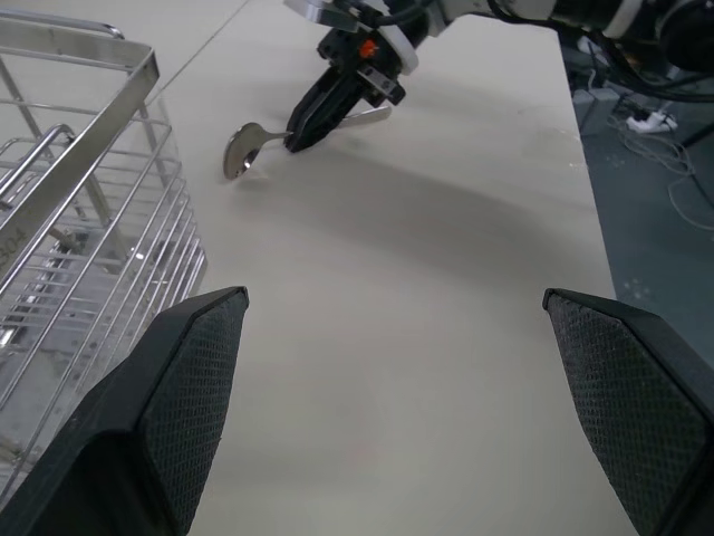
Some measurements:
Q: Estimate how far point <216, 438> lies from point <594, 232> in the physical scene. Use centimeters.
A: 33.2 centimeters
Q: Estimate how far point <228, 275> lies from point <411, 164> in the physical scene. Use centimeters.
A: 17.5 centimeters
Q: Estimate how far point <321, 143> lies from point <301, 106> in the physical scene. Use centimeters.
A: 3.7 centimeters
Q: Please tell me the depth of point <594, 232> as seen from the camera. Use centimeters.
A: 33.4 centimeters
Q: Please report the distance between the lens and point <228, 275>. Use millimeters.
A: 272 millimeters
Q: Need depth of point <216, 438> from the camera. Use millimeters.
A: 81 millimeters
